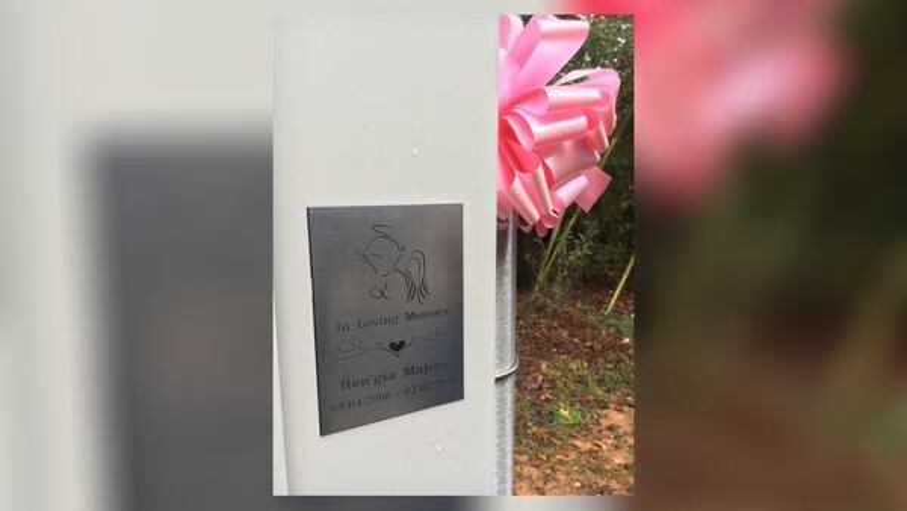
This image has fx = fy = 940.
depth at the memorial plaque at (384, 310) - 83.2 centimetres
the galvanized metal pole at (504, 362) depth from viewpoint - 84.6 centimetres
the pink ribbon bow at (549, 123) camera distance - 83.8 centimetres
